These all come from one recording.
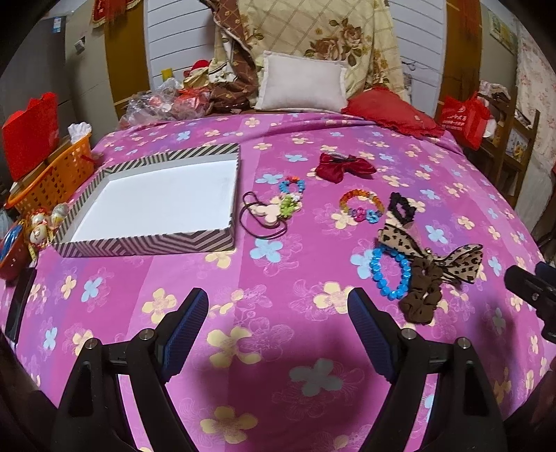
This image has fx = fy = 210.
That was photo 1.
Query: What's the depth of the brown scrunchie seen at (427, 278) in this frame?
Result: Maybe 18.2 cm.
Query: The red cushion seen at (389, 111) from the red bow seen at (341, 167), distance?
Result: Somewhere around 52.2 cm.
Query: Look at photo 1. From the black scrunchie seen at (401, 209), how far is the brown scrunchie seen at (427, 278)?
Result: It comes to 14.5 cm.
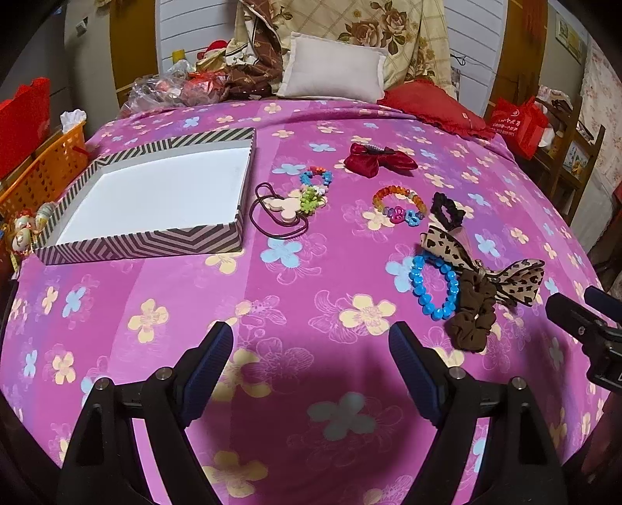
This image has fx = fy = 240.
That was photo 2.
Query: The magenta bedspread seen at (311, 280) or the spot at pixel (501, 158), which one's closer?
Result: The magenta bedspread seen at (311, 280) is closer to the camera.
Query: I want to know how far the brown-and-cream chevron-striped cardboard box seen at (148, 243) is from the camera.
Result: 18.3 cm, roughly.
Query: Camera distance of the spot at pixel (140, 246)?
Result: Depth: 18.5 cm.
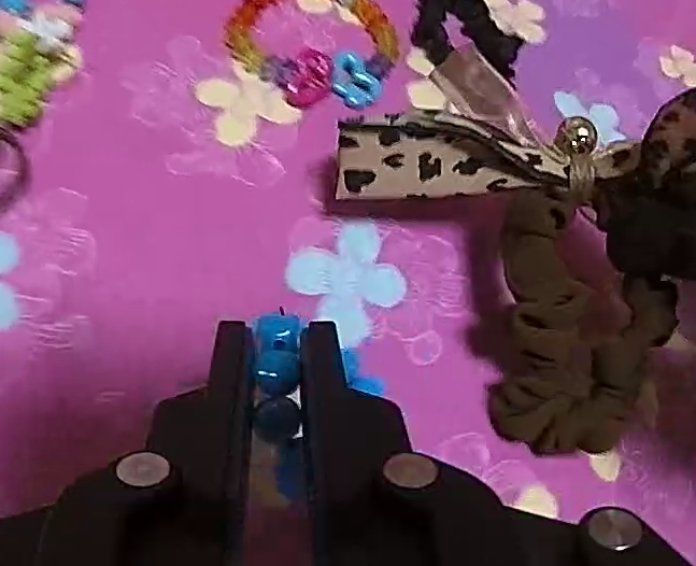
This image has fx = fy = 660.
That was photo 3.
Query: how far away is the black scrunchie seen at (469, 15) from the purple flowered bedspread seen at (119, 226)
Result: Roughly 17.8 cm in a straight line.
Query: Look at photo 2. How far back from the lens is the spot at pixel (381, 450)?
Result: That's 11.5 cm.
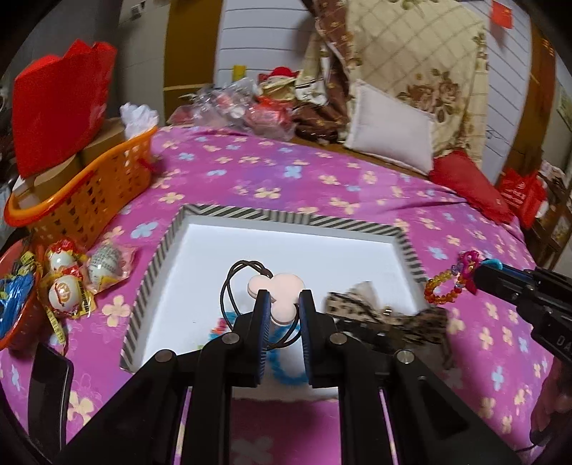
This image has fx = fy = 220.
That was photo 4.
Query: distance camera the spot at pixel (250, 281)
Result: 13.5 cm from the camera.
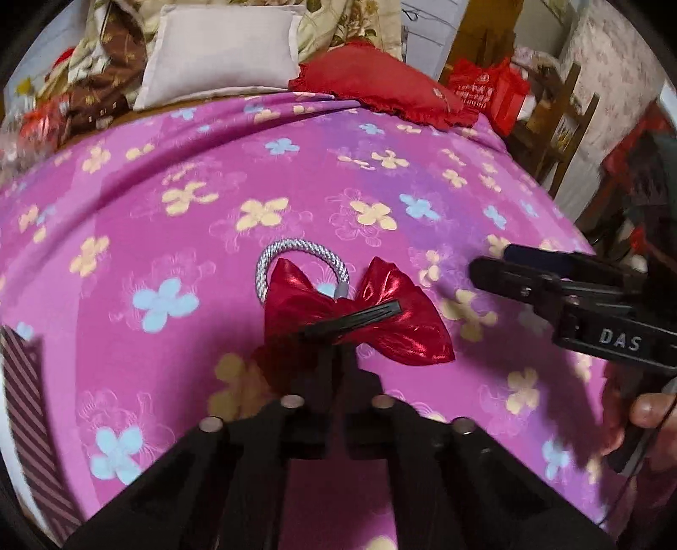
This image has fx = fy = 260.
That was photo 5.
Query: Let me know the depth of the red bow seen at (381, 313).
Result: Depth: 11.9 cm.
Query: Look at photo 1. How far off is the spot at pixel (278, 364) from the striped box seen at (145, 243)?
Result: Roughly 19.4 cm in a straight line.
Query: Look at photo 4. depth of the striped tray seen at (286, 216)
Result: That's 29.7 cm.
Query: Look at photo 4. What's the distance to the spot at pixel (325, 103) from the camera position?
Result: I'd estimate 73.8 cm.
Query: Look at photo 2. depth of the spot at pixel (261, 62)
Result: Roughly 67.6 cm.
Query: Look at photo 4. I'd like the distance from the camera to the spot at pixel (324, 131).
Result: I'd say 73.8 cm.
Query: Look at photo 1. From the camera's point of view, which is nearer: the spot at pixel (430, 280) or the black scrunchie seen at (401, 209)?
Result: Pretty sure it's the spot at pixel (430, 280).
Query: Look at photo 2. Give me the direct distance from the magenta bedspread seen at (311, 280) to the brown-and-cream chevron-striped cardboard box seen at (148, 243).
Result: ~15.5 cm
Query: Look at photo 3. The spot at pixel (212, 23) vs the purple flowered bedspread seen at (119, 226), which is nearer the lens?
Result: The purple flowered bedspread seen at (119, 226) is closest.
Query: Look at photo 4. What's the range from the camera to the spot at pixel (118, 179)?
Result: The depth is 27.6 cm.
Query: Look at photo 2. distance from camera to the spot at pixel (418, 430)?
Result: About 12.1 cm from the camera.
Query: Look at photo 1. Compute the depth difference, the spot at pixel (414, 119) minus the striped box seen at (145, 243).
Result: Roughly 35.6 cm farther from the camera.
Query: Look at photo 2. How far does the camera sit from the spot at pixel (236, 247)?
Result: Roughly 20.6 cm.
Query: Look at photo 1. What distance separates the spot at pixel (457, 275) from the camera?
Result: About 18.6 cm.
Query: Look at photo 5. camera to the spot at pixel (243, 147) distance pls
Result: I'd estimate 23.3 cm.
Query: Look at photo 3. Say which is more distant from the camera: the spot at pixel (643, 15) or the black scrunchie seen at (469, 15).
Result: I think the spot at pixel (643, 15).
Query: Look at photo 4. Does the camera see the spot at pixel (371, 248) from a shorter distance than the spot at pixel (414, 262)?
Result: No
